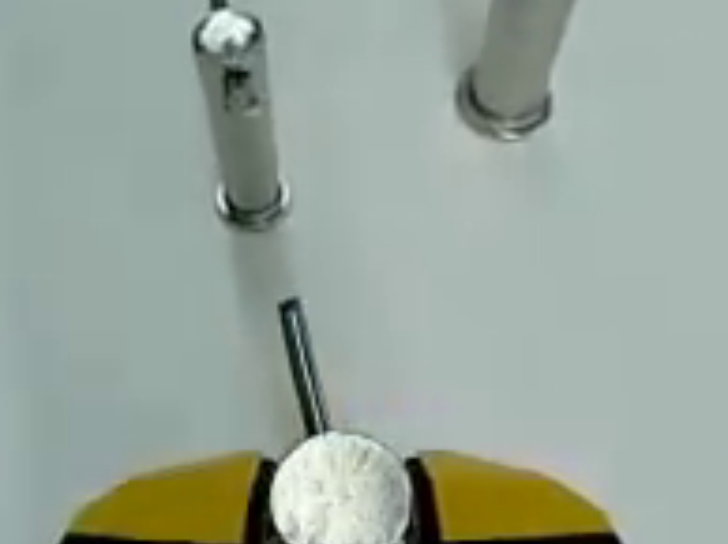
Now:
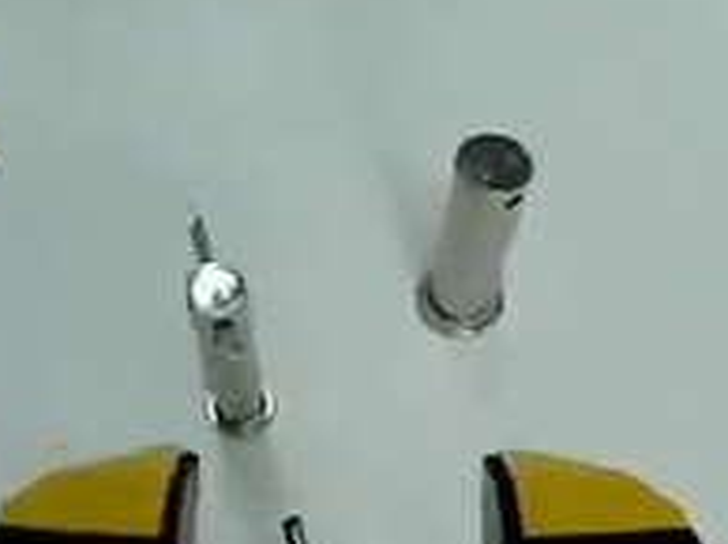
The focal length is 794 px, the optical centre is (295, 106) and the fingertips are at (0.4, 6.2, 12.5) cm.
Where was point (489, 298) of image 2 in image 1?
[536, 100]
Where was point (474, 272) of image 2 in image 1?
[520, 71]
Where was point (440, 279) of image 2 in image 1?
[483, 76]
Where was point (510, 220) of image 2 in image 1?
[565, 2]
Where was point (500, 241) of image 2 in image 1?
[554, 28]
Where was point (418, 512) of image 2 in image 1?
[442, 322]
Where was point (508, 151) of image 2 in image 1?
out of view
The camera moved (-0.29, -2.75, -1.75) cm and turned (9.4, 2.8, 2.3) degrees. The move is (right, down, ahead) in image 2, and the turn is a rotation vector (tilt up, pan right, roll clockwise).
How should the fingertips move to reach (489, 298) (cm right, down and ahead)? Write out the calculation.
Same point in image 1: (536, 100)
Lens distortion: too large to triangulate
Depth ≈ 22.1 cm
Right of the camera ≈ 5.6 cm
Down from the camera ≈ 5.6 cm
From the fingertips = (right, down, depth) − fingertips = (5.6, 5.6, 22.1) − (0.4, 6.2, 12.5) = (5.2, -0.6, 9.6) cm
Between the fingers? no
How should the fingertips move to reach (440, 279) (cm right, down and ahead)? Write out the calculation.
Same point in image 1: (483, 76)
Lens distortion: too large to triangulate
Depth ≈ 22.1 cm
Right of the camera ≈ 4.2 cm
Down from the camera ≈ 5.0 cm
From the fingertips = (right, down, depth) − fingertips = (4.2, 5.0, 22.1) − (0.4, 6.2, 12.5) = (3.8, -1.2, 9.6) cm
Between the fingers? no
